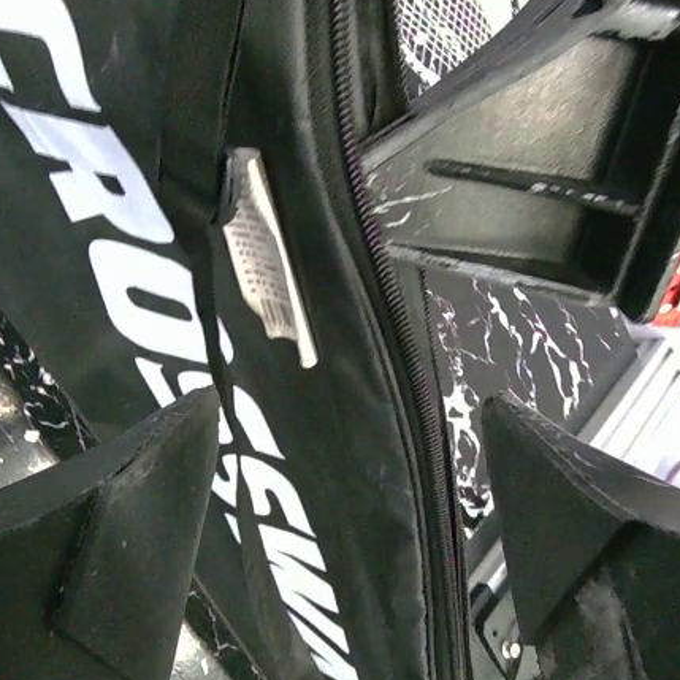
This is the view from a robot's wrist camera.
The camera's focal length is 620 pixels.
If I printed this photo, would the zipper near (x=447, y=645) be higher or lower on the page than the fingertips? In the photo, the zipper near (x=447, y=645) appears lower than the fingertips.
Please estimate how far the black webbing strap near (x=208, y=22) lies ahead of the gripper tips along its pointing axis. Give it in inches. Approximately 1.4in.
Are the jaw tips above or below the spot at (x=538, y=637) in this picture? In the picture, the jaw tips are above the spot at (x=538, y=637).
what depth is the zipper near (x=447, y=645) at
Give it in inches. Its depth is about 9.2in.
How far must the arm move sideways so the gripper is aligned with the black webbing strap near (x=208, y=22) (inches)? Maybe 1.0in left.
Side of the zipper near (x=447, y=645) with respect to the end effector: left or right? Right, as far as I can tell.
